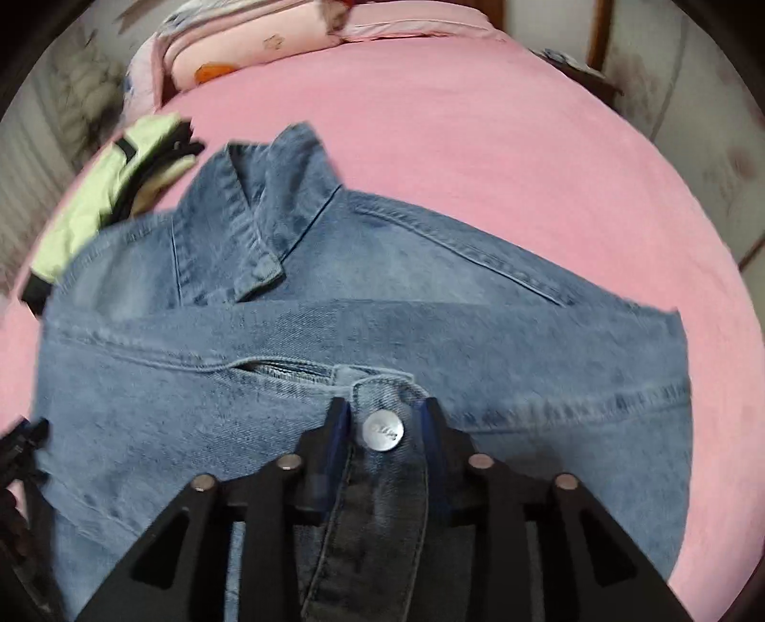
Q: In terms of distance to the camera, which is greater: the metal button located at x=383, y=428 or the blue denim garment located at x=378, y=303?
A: the blue denim garment
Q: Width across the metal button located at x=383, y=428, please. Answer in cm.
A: 1.7 cm
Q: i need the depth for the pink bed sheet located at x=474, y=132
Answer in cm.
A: 24.7 cm
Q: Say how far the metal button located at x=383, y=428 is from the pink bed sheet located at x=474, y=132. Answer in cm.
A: 29.3 cm
